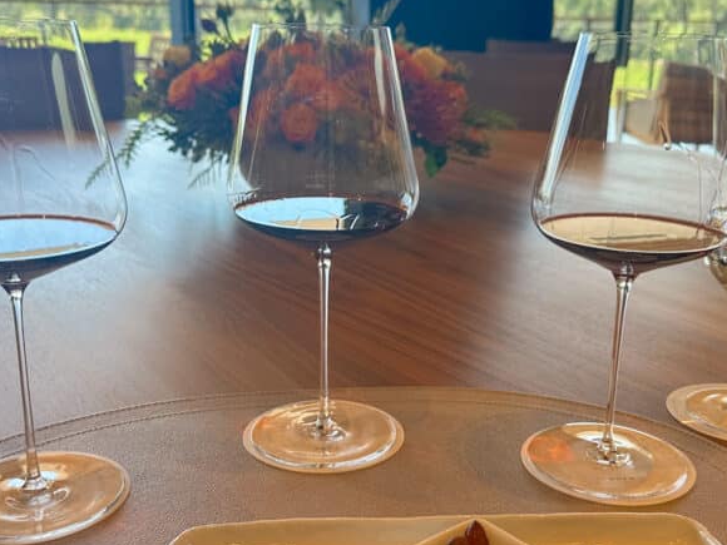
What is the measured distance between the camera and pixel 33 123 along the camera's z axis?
0.63 metres

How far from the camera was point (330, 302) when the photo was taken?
1115mm

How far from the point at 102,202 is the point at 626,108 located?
0.47m

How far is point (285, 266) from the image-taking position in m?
1.25

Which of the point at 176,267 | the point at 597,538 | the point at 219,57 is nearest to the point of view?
the point at 597,538

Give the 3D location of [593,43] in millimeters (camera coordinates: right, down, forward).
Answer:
(179, -178, 682)

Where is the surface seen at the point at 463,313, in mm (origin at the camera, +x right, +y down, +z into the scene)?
(121, 50, 1067)

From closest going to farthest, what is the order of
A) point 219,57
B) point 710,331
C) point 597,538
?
point 597,538 < point 710,331 < point 219,57

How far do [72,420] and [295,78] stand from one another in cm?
36

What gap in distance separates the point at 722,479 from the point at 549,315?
1.32 ft

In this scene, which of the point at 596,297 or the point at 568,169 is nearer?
the point at 568,169

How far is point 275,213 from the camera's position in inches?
29.5

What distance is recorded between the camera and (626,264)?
703mm

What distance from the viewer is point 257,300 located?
1.11 meters

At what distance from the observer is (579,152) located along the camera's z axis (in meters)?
0.71

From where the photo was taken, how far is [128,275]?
1198 millimetres

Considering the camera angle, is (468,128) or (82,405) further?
(468,128)

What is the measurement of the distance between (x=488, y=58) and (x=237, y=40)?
161 centimetres

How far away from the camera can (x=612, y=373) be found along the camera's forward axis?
27.9 inches

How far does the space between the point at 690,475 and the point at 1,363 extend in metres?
0.66

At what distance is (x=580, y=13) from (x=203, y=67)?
22.4 ft

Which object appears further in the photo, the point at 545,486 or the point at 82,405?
the point at 82,405

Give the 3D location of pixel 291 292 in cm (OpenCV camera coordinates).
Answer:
(-9, 3, 114)
